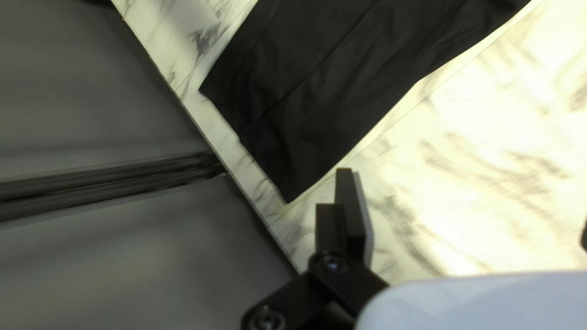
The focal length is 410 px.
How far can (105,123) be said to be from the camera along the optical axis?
0.632 metres

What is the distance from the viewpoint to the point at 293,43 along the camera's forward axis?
65.8 cm

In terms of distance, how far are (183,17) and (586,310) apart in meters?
0.778

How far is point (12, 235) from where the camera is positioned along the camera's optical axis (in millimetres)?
433

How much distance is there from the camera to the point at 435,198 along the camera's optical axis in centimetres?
58.8

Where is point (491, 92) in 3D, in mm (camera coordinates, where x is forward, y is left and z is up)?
(543, -262, 96)

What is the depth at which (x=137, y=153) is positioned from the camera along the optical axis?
63.6 cm

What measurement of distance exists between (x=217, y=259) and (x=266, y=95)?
0.276 m

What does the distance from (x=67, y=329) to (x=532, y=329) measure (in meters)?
0.456

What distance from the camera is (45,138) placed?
0.535 meters

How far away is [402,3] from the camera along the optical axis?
0.577 metres

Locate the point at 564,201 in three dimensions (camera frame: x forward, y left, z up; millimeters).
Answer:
(517, -348, -47)

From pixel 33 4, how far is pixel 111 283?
1.750 ft

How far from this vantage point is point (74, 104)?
0.615 meters

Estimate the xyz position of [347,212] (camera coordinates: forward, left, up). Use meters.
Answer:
(0.115, -0.015, -0.013)

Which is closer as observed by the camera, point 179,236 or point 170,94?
point 179,236

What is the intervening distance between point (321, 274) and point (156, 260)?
491 mm

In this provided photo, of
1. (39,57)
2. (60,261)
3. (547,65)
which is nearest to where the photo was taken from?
(60,261)

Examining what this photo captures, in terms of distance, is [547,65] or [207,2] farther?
[207,2]

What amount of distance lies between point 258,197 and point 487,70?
40.5 cm

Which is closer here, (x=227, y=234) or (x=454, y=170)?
(x=454, y=170)

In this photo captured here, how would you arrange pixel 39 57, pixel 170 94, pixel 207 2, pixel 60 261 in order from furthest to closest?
1. pixel 170 94
2. pixel 207 2
3. pixel 39 57
4. pixel 60 261

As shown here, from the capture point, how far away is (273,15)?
66.6 centimetres
